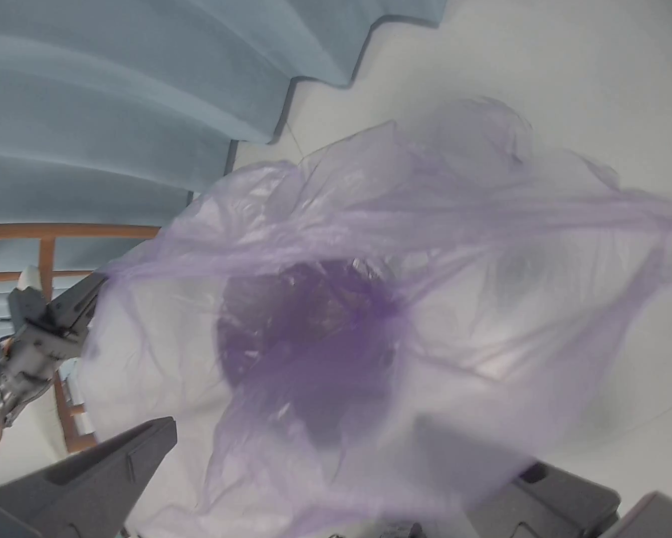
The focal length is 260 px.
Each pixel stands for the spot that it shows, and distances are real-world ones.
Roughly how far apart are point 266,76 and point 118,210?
44.5 cm

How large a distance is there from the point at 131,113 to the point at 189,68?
0.150m

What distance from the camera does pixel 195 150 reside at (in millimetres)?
472

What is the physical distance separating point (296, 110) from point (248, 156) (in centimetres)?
15.6

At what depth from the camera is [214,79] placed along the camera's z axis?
331mm

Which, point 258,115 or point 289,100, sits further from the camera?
point 289,100

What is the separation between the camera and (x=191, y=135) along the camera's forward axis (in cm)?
45.0

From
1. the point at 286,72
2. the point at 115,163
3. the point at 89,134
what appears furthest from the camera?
the point at 286,72

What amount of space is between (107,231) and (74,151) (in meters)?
0.166

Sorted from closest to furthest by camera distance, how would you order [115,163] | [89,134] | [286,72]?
1. [89,134]
2. [115,163]
3. [286,72]

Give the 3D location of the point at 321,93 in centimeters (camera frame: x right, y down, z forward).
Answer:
(-1.8, -36.3, 48.2)

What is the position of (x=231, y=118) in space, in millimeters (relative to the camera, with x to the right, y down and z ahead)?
(-176, -271, 401)

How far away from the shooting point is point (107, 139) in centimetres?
31.1

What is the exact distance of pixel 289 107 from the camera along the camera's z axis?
51.7 centimetres

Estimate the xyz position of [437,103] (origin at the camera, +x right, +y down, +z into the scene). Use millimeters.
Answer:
(177, -278, 392)

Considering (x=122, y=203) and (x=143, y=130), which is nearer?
(x=143, y=130)

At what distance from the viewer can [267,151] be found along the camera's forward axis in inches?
21.33

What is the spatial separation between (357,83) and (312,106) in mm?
101

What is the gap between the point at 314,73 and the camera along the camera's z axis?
42.8 centimetres

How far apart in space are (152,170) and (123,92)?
156 mm

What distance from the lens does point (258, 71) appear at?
39.3 centimetres

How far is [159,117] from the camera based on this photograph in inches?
14.86
